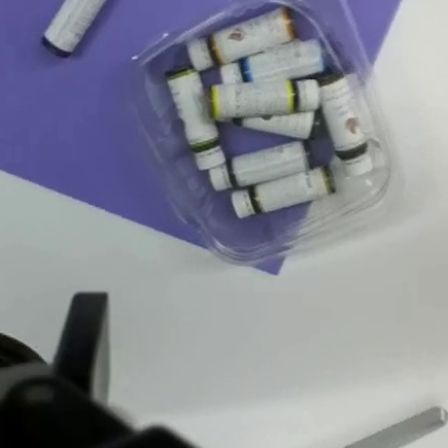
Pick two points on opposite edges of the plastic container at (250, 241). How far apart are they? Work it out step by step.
Real span ~ 17.7 cm
Edge pixels: (156, 167), (372, 83)
Span in the image = sqrt((372 - 156)**2 + (167 - 83)**2) = 232 px
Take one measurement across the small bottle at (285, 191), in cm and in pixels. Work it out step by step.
Real span ~ 7.9 cm
Edge pixels: (233, 207), (333, 178)
Span in the image = sqrt((333 - 233)**2 + (207 - 178)**2) = 104 px
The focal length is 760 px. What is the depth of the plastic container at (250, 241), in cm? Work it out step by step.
Distance from the camera = focal length * real span / span in the image = 760 * 17.7 / 232 = 58.0 cm
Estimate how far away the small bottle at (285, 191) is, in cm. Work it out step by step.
Distance from the camera = focal length * real span / span in the image = 760 * 7.9 / 104 = 57.7 cm
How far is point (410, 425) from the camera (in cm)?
68.2
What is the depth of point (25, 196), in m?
0.636
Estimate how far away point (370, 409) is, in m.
0.685
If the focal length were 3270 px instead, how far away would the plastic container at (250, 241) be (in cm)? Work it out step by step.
Distance from the camera = focal length * real span / span in the image = 3270 * 17.7 / 232 = 249.5 cm
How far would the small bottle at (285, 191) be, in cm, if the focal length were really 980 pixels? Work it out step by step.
Distance from the camera = focal length * real span / span in the image = 980 * 7.9 / 104 = 74.4 cm
